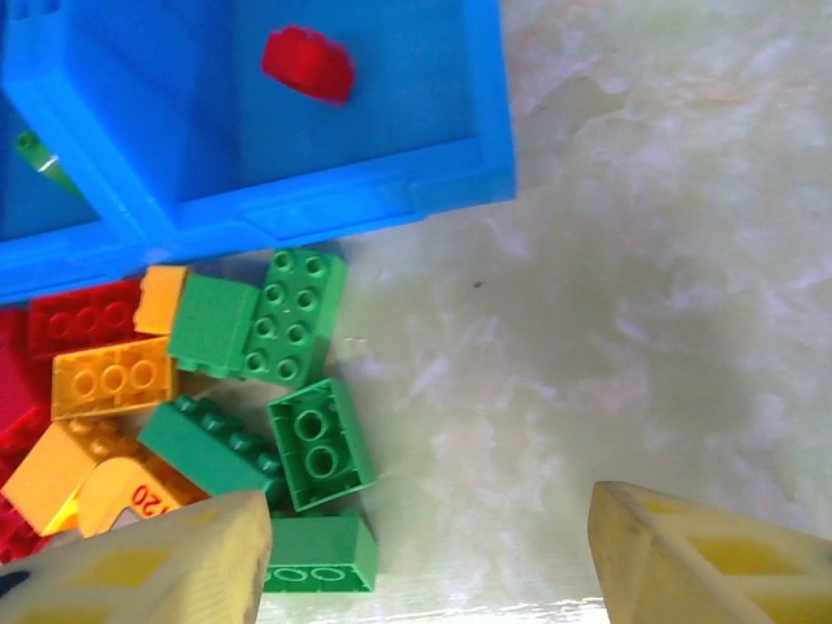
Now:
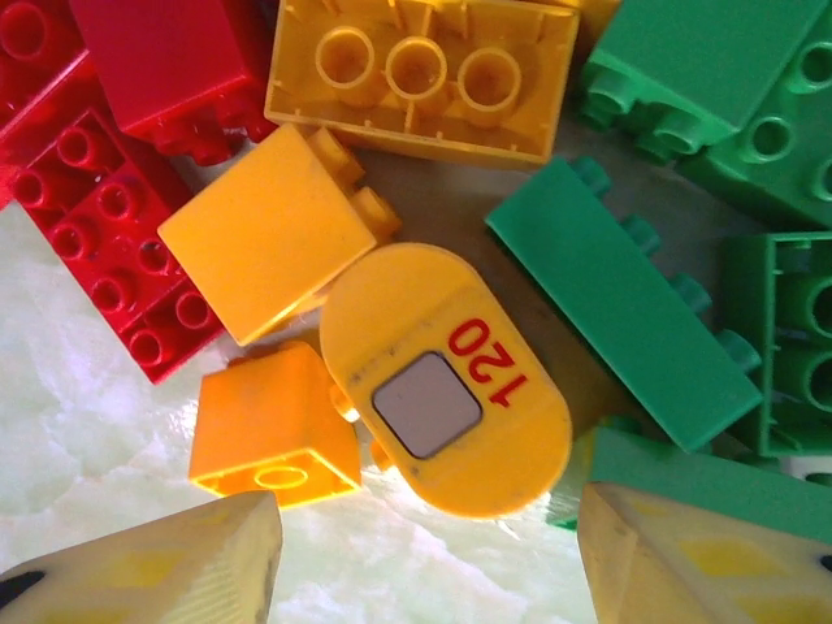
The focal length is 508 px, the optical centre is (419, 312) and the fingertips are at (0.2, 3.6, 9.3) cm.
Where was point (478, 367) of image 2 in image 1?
[147, 508]
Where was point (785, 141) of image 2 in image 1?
[259, 362]
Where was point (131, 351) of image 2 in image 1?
out of view
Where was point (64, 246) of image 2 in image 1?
out of view
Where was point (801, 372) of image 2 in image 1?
[305, 461]
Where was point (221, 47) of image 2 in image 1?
[23, 398]
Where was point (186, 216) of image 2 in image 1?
[13, 479]
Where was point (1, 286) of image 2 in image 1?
out of view
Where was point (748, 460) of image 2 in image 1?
[294, 515]
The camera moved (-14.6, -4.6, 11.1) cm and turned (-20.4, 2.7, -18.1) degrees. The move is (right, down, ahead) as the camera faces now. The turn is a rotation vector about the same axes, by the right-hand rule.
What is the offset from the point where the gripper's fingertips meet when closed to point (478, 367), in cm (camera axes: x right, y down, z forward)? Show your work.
In image 1: (147, 508)
Lens distortion: small
With the camera's turn undone = (147, 508) rotated by (20.4, -2.7, 18.1) degrees = (108, 229)
Disparity in x = 108 - 478 = -370 px
Pixels from centre = 108 - 419 = -311 px
Depth = (focal length × move right - pixels from centre × move ahead) / disparity = (508 × (-14.6) - (-311) × 11.1) / (-370) = (-7416.8 - (-3452.1)) / (-370) = -3964.7 / (-370) = 10.7 cm
Right of the camera = (x - centre x) × depth / focal length = (478 - 419) × 10.7 / 508 = 1.2 cm
Down from the camera = (y - centre y) × depth / focal length = (367 - 312) × 10.7 / 508 = 1.2 cm
From the fingertips = (right, down, depth) - fingertips = (1.2, 1.2, 10.7) - (0.2, 3.6, 9.3) = (1.0, -2.4, 1.4) cm
Between the fingers? no
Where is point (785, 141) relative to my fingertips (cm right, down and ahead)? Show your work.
In image 1: (259, 362)
Lens distortion: small
With the camera's turn undone = (259, 362) rotated by (20.4, -2.7, 18.1) degrees = (246, 119)
Disparity in x = 246 - 785 = -539 px
Pixels from centre = 246 - 419 = -173 px
Depth = (focal length × move right - pixels from centre × move ahead) / disparity = (508 × (-14.6) - (-173) × 11.1) / (-539) = (-7416.8 - (-1920.3)) / (-539) = -5496.5 / (-539) = 10.2 cm
Right of the camera ≈ 7.5 cm
Down from the camera ≈ -3.5 cm
From the fingertips = (right, down, depth) - fingertips = (7.5, -3.5, 10.2) - (0.2, 3.6, 9.3) = (7.3, -7.1, 0.9) cm
Between the fingers? no
